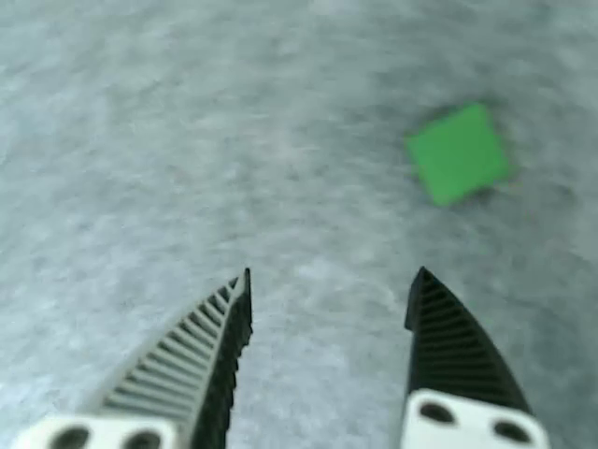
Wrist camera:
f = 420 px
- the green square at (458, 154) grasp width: 3.7 cm
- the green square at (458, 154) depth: 18.9 cm
